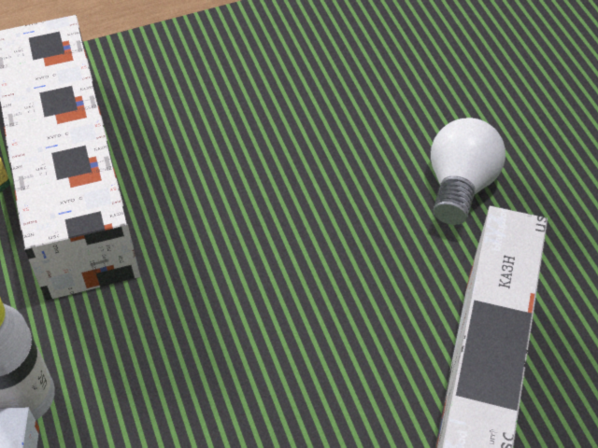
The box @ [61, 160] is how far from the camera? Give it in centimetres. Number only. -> 67.6
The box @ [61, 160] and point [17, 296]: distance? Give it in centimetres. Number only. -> 10.5
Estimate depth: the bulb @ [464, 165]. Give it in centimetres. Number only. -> 70.5
